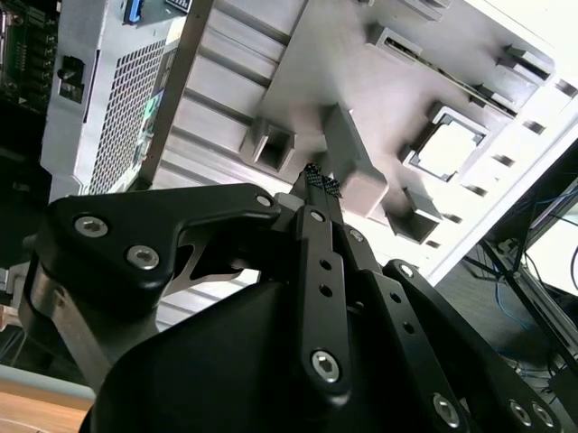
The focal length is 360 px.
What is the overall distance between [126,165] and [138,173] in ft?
0.197

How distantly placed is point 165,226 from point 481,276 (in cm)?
172.2

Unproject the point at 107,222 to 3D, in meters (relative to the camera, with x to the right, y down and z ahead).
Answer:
(-0.039, 0.002, 0.077)

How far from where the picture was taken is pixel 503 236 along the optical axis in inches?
53.82

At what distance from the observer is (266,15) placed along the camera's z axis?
293 mm

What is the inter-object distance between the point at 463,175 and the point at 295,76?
0.655 feet

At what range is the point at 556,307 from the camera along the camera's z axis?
1.117m

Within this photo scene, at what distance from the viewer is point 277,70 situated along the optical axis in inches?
12.32

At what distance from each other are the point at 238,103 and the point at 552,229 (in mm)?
1366

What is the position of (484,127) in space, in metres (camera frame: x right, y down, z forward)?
(0.181, -0.080, 0.327)

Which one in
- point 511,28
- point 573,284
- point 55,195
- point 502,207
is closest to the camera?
point 55,195

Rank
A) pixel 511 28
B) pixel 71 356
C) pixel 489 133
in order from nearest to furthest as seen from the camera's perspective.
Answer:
pixel 71 356 → pixel 511 28 → pixel 489 133

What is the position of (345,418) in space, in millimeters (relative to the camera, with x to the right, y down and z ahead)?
(10, 36, 63)

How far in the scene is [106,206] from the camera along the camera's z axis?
8.1cm

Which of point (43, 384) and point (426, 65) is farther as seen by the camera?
point (43, 384)

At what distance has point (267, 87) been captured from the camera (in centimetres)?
32.4

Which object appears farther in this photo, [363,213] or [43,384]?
[43,384]

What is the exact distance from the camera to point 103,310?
0.233 ft

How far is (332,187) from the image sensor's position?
15.9 cm

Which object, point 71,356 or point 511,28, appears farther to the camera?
point 511,28

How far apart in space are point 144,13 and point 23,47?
0.165 meters

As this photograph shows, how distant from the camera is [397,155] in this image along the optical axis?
35.5 cm

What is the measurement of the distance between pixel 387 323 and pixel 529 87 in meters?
0.335
